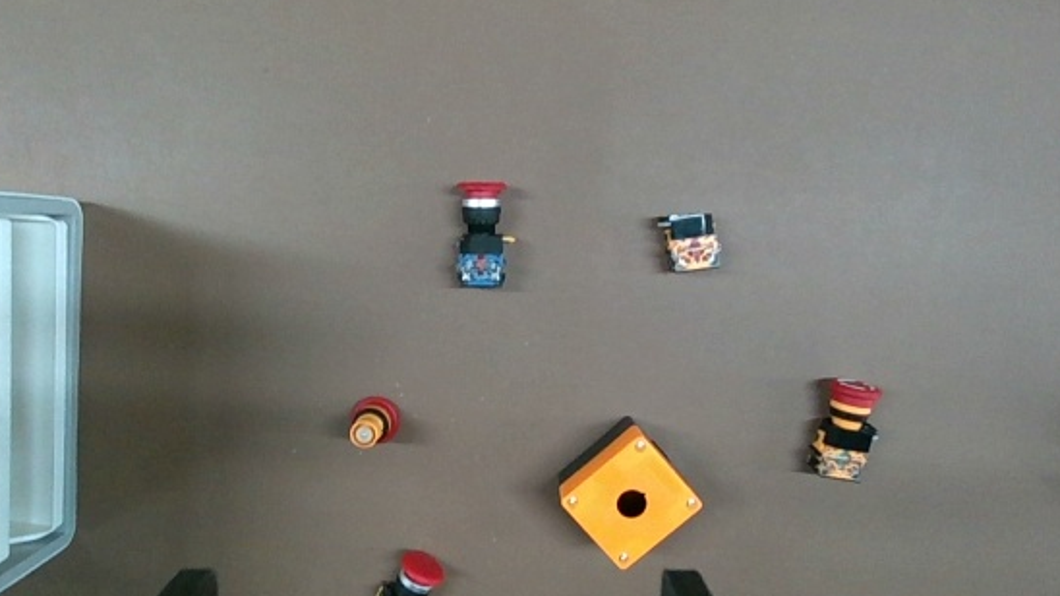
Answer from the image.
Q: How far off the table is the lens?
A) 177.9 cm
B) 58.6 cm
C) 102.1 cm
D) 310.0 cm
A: B) 58.6 cm
